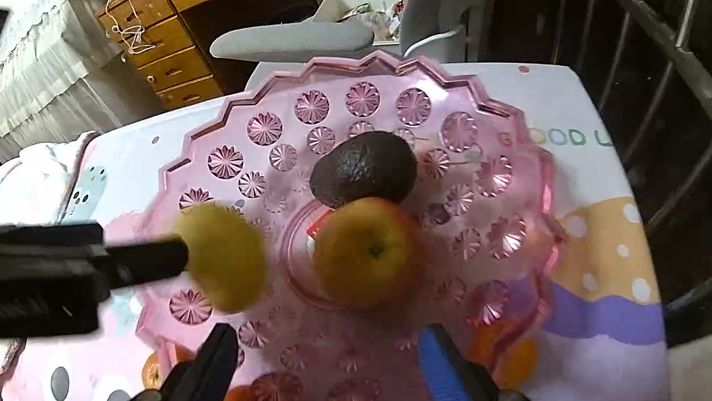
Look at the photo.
In the picture, does the path from the cartoon-print cloth seen at (x=600, y=350) to the dark avocado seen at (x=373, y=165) go down or up?
(1) up
(2) down
1
Horizontally in the photo, is the path from the dark avocado to the cartoon-print cloth seen at (x=600, y=350) to the right or to the left?
(1) right
(2) left
1
To get to the apple, must the cartoon-print cloth seen at (x=600, y=350) move right or left in the picture?
(1) right
(2) left
2
